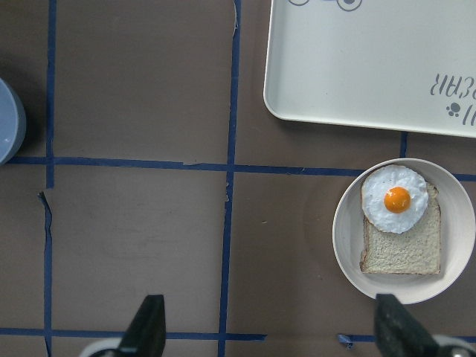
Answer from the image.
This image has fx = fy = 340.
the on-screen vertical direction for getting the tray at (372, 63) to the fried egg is down
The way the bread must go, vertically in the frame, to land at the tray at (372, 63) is up.
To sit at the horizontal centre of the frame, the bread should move left.
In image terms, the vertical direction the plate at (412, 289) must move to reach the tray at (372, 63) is up.
